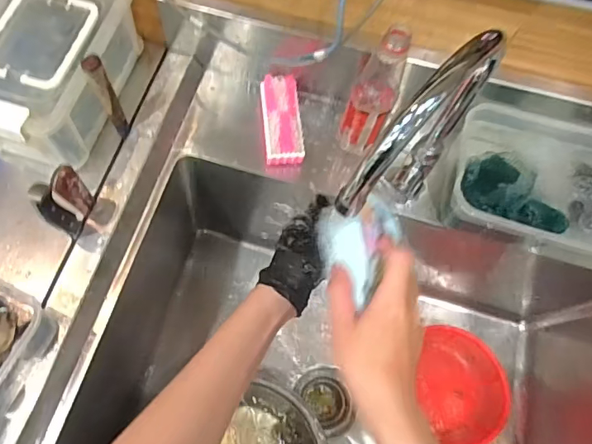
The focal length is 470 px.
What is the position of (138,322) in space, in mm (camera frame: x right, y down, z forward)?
(-245, 156, 711)

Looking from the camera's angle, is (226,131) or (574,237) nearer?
(574,237)

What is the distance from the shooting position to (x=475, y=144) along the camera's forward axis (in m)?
0.67

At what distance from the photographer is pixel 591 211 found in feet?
2.06

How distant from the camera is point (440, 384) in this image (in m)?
0.87

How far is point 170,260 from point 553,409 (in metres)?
0.67

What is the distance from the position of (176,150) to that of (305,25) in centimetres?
24.5

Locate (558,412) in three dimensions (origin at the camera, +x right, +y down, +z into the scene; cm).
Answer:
(40.7, 30.0, 79.6)

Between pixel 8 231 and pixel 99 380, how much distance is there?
0.24 m

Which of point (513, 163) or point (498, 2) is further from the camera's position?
point (513, 163)

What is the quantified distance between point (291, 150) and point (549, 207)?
0.33m

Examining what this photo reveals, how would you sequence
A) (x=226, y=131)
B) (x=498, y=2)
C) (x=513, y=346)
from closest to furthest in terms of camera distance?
(x=498, y=2)
(x=226, y=131)
(x=513, y=346)

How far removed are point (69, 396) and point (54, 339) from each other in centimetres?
7.0

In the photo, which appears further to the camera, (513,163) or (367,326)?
(513,163)

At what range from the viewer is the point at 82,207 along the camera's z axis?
0.58 m

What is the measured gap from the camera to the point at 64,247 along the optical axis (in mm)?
592

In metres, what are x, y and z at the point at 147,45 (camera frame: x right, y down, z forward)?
(-0.236, -0.280, 0.721)

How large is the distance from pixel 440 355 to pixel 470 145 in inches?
15.92

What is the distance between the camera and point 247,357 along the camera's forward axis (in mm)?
408

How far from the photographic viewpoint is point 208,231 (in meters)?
0.93

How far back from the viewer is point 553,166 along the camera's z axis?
663mm

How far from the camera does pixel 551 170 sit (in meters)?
0.66

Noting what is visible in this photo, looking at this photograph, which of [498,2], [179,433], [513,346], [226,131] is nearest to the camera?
[179,433]
